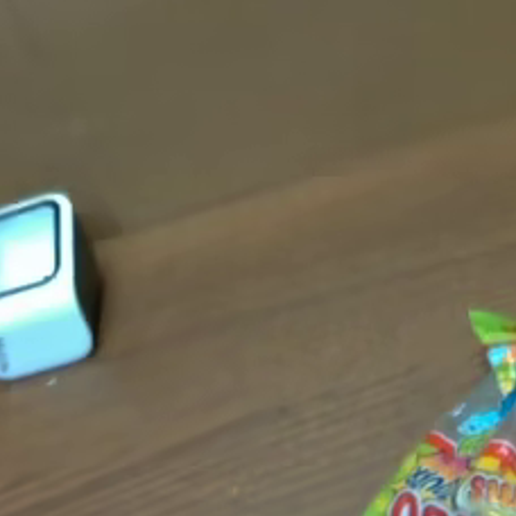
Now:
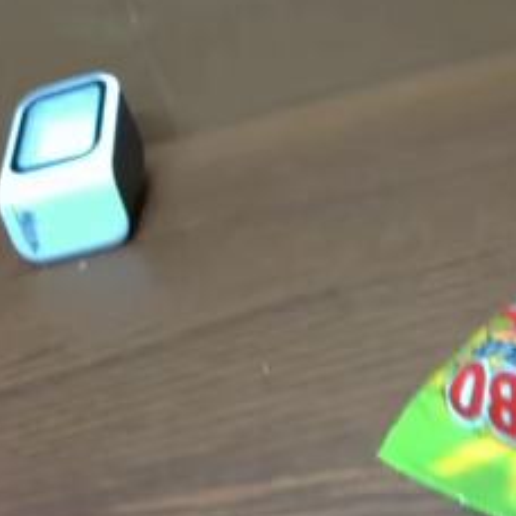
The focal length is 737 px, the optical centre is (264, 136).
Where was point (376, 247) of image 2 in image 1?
[318, 362]
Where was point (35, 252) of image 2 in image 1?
[4, 371]
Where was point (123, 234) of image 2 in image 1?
[87, 350]
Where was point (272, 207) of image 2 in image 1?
[222, 316]
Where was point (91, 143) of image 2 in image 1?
[52, 269]
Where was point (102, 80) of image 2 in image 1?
[55, 200]
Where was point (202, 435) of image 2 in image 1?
out of view
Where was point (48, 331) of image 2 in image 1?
[30, 455]
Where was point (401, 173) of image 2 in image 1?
[333, 281]
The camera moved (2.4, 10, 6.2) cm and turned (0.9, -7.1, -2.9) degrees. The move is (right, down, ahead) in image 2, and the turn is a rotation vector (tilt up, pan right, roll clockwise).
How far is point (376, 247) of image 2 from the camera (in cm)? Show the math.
Same point in image 1: (318, 362)
Lens distortion: small
With the camera's turn undone = (318, 362) rotated by (-0.9, 7.1, 2.9) degrees = (399, 383)
Shift in y = 383 − 247 = 136 px
Pixels from centre = 383 − 136 = 247 px
Depth = (focal length × move down − pixels from centre × move ahead) / shift = (737 × 10 − 247 × 6.2) / 136 = (7370 − 1531.4) / 136 = 5838.6 / 136 = 42.9 cm
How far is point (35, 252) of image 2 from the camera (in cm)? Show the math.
Same point in image 1: (4, 371)
Lens distortion: small
With the camera's turn undone = (4, 371) rotated by (-0.9, 7.1, 2.9) degrees = (91, 364)
Shift in y = 364 − 252 = 112 px
Pixels from centre = 364 − 136 = 228 px
Depth = (focal length × move down − pixels from centre × move ahead) / shift = (737 × 10 − 228 × 6.2) / 112 = (7370 − 1413.6) / 112 = 5956.4 / 112 = 53.2 cm
